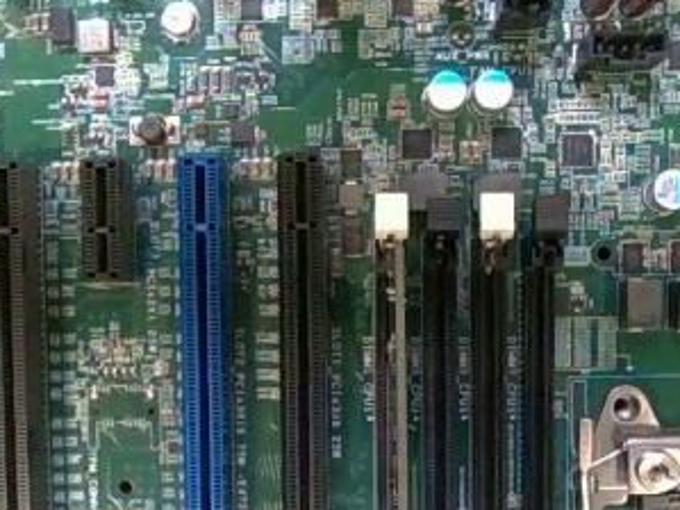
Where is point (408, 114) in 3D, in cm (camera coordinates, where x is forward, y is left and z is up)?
(19.3, -1.4, 2.9)

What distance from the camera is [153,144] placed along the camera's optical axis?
0.637 feet

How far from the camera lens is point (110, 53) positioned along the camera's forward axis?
0.643 ft

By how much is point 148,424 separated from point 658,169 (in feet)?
0.40

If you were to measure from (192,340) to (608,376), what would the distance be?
87 millimetres

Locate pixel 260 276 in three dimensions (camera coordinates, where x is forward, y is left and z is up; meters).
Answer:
(0.192, 0.017, -0.005)

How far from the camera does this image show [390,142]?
7.58 inches

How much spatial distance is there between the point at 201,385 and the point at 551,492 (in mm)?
77

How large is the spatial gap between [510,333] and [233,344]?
5.9cm

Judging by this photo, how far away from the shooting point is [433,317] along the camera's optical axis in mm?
187

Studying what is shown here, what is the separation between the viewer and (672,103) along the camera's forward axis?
0.19m

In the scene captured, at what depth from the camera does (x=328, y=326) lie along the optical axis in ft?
0.62

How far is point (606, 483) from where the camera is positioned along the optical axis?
18.4cm

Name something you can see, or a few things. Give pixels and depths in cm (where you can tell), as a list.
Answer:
- motherboard (130,461): 19.1 cm
- ram (401,488)

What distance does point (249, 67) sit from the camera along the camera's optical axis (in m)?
0.20
